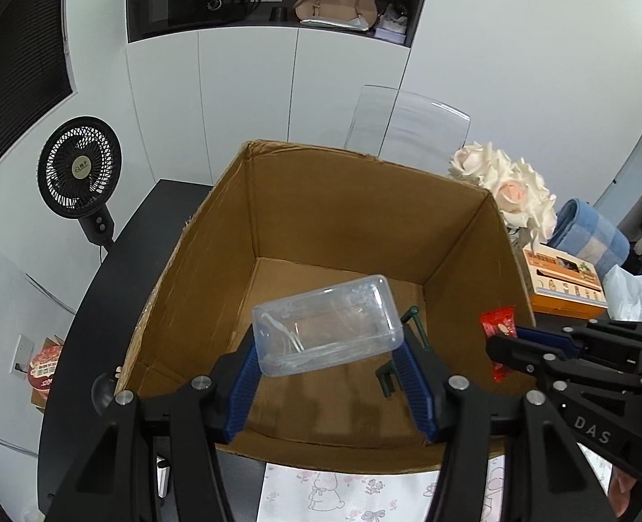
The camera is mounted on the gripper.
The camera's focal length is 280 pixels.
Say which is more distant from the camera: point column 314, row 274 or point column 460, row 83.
Point column 460, row 83
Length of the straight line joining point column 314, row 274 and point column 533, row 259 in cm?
44.3 cm
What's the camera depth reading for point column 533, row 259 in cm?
44.0 cm
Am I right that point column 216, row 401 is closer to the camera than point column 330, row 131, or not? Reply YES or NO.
YES
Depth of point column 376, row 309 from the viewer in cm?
9.6 cm
